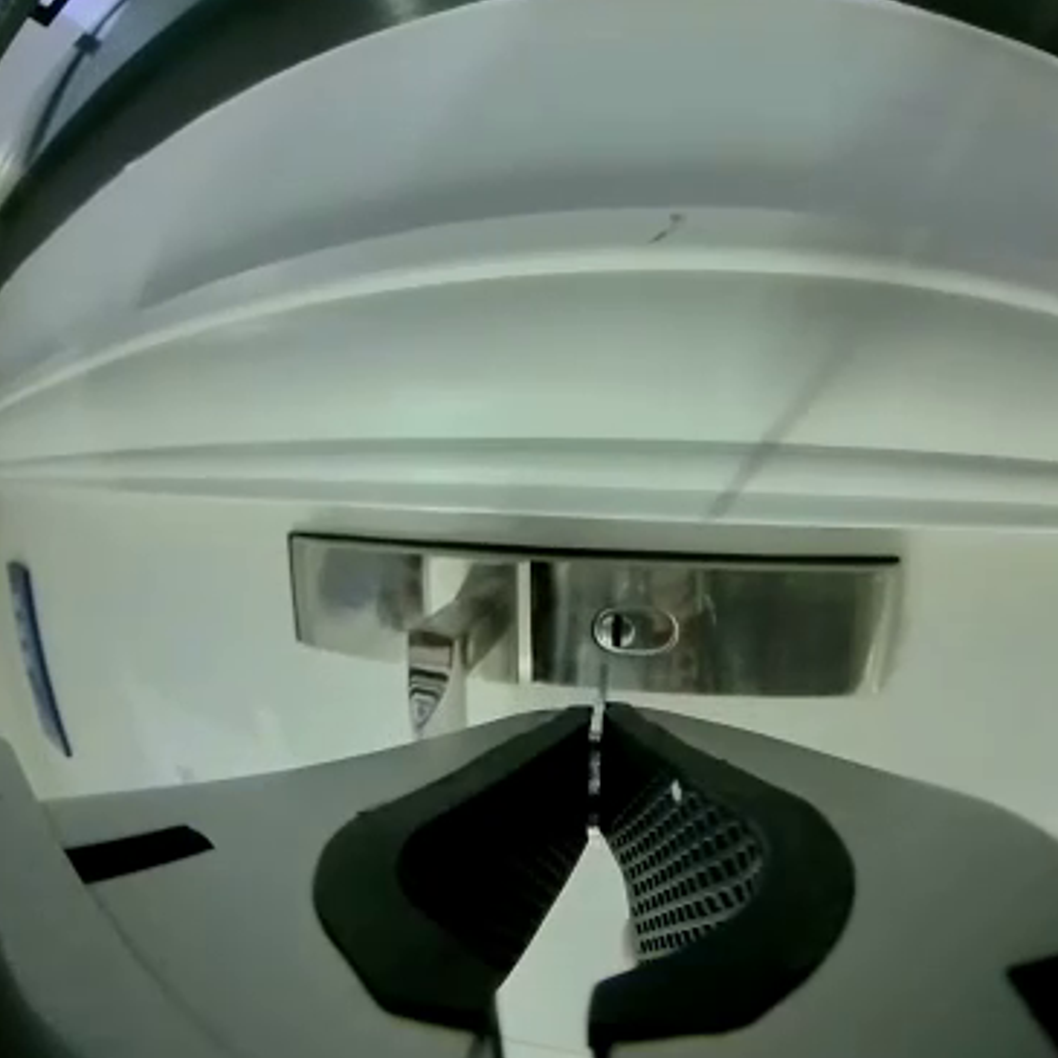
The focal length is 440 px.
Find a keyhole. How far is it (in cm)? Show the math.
Location: (630, 627)
Edges: (592, 631), (676, 631)
Size in pixels = 676 - 592 = 84 px
Actual size ~ 3.9 cm
Depth = focal length * actual size / size in pixels = 440 * 3.9 / 84 = 20.4 cm
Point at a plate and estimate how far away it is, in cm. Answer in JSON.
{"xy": [766, 624], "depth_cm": 18.5}
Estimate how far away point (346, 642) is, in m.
0.23
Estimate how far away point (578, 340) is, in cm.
15.6
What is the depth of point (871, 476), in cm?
15.5
